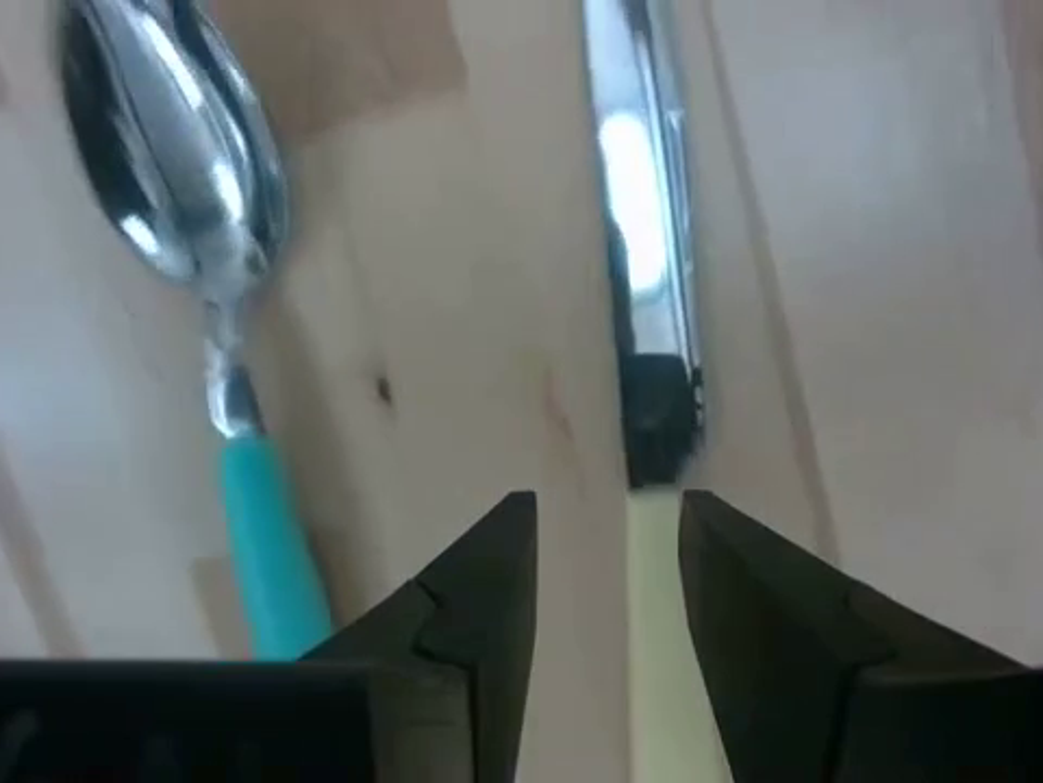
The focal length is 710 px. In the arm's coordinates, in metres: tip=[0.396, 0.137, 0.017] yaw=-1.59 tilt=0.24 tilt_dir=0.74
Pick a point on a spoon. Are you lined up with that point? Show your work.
Spoon: pixel (170, 127)
Going straight down, the gripper lands at: (623, 465)
Offset right in the picture: about -0.078 m
Offset up in the picture: about 0.061 m
Picture right, in the arm's axes = (cos(yaw), sin(yaw)) = (cos(-1.59), sin(-1.59)) = (-0.019, -1.000)
Picture up, in the arm's axes = (-sin(yaw), cos(yaw)) = (1.000, -0.019)
Move = offset right * picture right + offset up * picture up = -0.078 * (-0.019, -1.000) + 0.061 * (1.000, -0.019) = (0.062, 0.077) m
Goal = tip + move = (0.396, 0.137) + (0.062, 0.077) = (0.458, 0.214) m
Length of the move = sqrt(0.062^2 + 0.077^2) = 0.099 m
Lined up (within 0.02 m)? 0.099 >= 0.02, so no
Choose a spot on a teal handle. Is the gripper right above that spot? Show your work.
Teal handle: pixel (274, 566)
Going straight down, the gripper lands at: (623, 465)
Offset right in the picture: about -0.065 m
Offset up in the picture: about -0.019 m
Picture right, in the arm's axes = (cos(yaw), sin(yaw)) = (cos(-1.59), sin(-1.59)) = (-0.019, -1.000)
Picture up, in the arm's axes = (-sin(yaw), cos(yaw)) = (1.000, -0.019)
Move = offset right * picture right + offset up * picture up = -0.065 * (-0.019, -1.000) + (-0.019) * (1.000, -0.019) = (-0.018, 0.065) m
Goal = tip + move = (0.396, 0.137) + (-0.018, 0.065) = (0.378, 0.202) m
Length of the move = sqrt((-0.018)^2 + 0.065^2) = 0.067 m
Lined up (within 0.02 m)? 0.067 >= 0.02, so no
